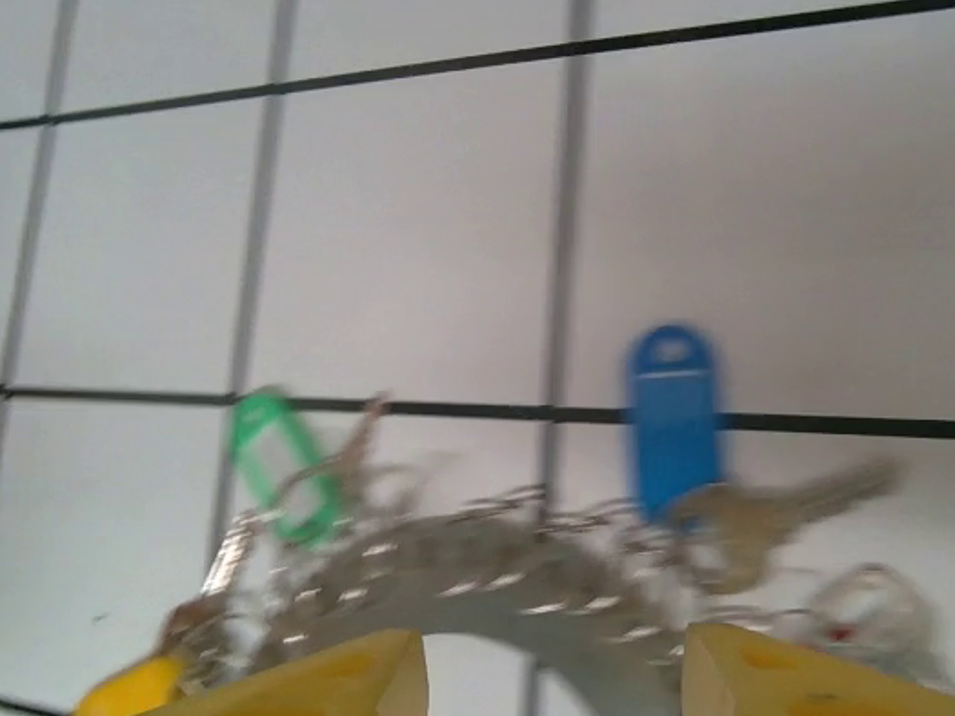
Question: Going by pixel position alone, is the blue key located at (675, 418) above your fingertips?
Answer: yes

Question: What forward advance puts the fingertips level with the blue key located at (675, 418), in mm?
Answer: 82

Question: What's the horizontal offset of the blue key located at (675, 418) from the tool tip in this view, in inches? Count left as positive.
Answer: -1.2

